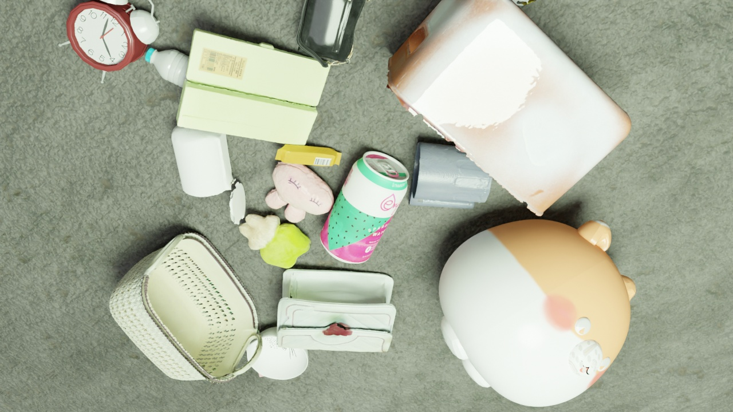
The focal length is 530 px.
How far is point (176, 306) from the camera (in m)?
0.81
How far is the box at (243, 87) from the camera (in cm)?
71.7
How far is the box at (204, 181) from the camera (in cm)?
79.7
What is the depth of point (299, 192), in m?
0.80
